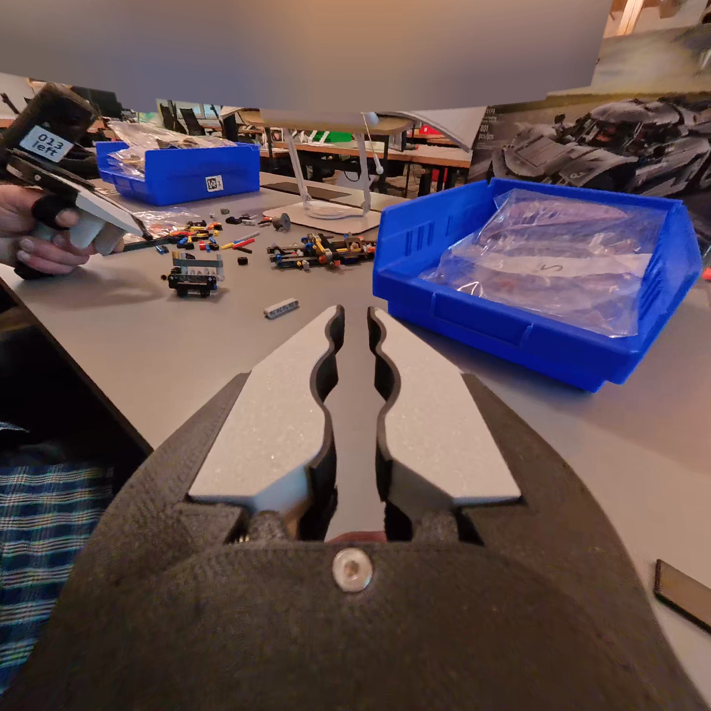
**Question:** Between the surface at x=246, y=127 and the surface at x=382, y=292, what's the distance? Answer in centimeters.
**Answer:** I'd say 403.4 centimeters.

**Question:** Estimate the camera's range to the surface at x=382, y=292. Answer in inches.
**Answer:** 12.0 inches or so.

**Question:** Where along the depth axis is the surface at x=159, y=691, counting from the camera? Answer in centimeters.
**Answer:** It's 4.1 centimeters away.

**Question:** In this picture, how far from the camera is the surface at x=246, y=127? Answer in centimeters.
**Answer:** It's roughly 337.2 centimeters from the lens.

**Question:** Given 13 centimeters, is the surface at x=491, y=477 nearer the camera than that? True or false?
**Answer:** true

